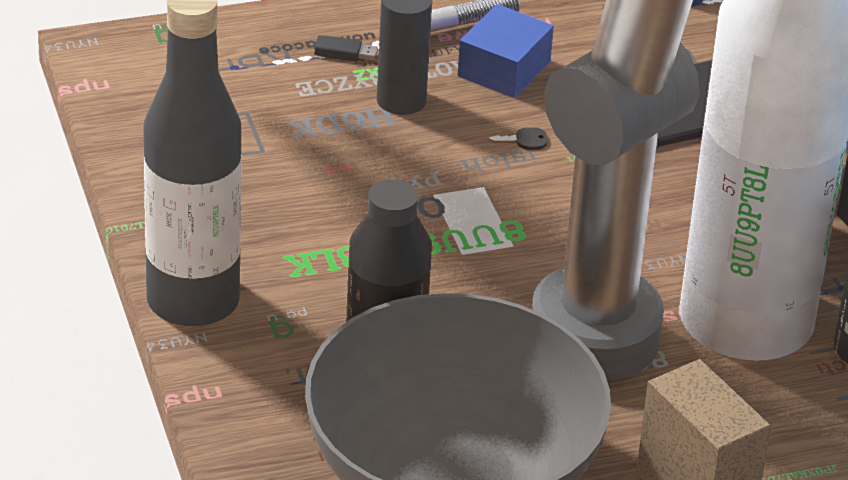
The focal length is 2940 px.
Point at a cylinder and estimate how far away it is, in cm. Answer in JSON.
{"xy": [403, 55], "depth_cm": 201.8}
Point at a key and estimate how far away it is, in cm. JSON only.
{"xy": [525, 138], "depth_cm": 203.1}
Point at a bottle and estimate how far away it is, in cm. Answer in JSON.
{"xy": [192, 177], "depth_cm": 179.2}
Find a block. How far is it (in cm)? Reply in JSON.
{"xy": [505, 50], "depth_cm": 206.2}
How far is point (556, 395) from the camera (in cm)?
178.9
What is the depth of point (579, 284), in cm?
182.1
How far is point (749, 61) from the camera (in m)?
1.732
